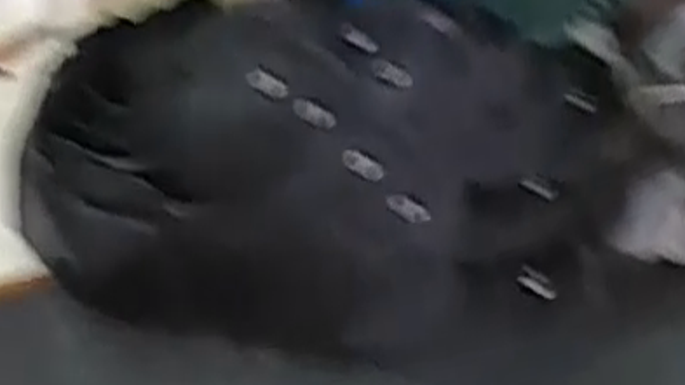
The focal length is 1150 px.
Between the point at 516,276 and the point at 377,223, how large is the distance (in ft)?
0.223

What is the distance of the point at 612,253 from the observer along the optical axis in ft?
1.729

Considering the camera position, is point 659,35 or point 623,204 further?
point 659,35

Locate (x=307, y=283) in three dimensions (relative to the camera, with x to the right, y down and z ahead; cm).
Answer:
(-1.8, 4.6, 58.0)

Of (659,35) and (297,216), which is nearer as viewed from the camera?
(297,216)

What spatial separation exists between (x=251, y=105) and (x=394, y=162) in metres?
0.103

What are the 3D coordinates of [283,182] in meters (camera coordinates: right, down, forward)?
(-0.029, -0.005, 0.557)

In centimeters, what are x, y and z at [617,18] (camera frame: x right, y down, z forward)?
(14.7, -9.3, 61.5)

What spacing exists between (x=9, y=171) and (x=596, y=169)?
34.6cm

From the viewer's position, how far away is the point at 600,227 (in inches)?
21.22

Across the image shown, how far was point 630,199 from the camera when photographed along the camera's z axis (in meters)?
0.536

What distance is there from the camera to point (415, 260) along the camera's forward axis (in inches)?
20.84

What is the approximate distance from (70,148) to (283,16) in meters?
0.133

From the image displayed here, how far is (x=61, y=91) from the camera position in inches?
25.04

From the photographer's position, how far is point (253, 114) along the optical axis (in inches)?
22.72

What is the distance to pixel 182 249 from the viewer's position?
577 millimetres

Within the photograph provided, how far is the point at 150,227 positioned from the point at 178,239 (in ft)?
0.052

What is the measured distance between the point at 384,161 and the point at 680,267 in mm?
147

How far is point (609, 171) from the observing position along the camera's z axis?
543mm

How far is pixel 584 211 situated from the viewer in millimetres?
547
